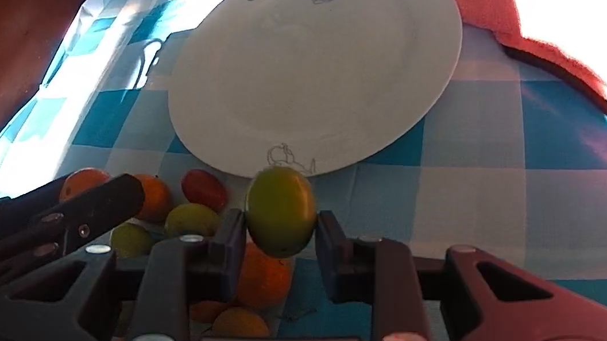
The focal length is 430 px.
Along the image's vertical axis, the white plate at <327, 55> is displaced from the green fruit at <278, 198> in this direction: up.
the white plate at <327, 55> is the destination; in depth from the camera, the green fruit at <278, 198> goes farther
